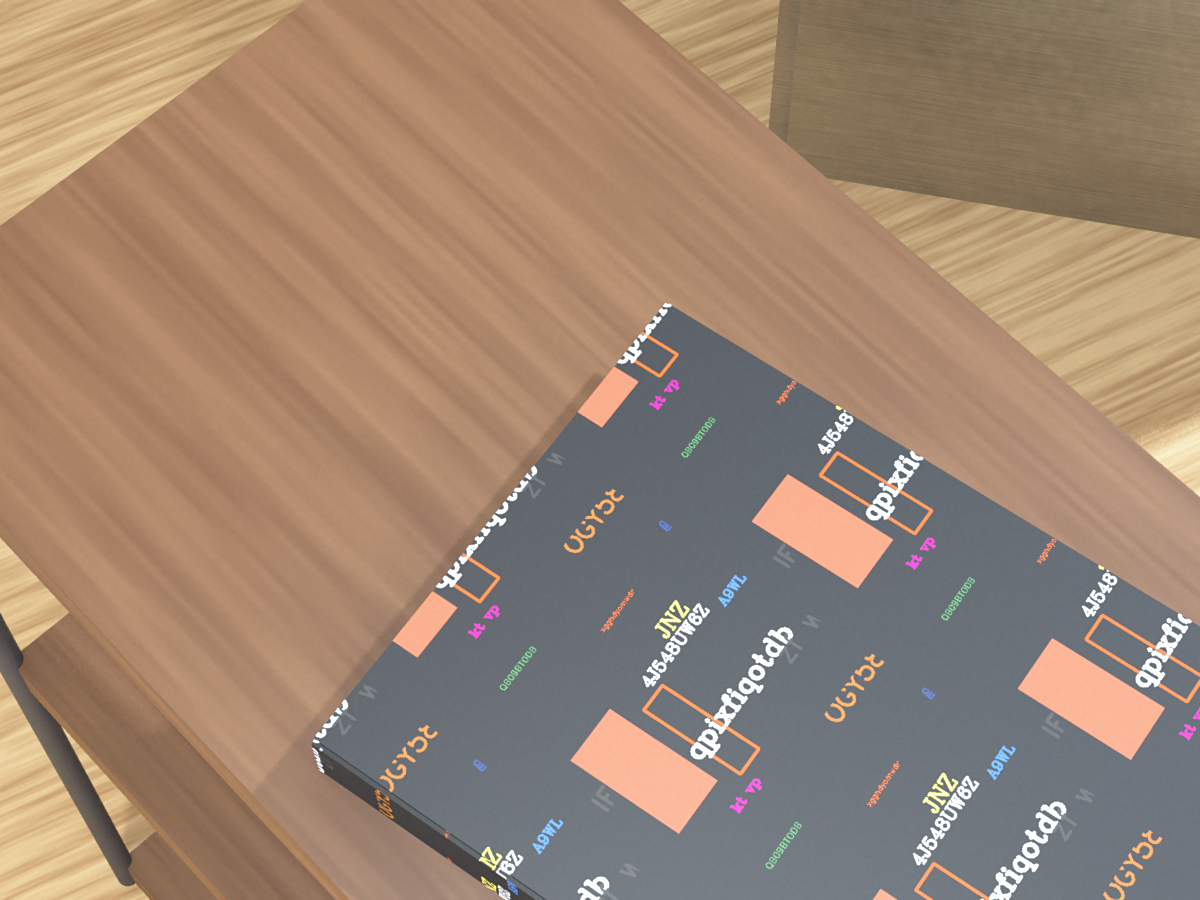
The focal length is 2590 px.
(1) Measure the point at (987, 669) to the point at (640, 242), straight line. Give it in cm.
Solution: 13.5 centimeters
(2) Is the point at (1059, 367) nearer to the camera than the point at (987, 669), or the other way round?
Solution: the point at (987, 669)
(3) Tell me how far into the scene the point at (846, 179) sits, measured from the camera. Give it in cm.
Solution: 107.0 centimeters
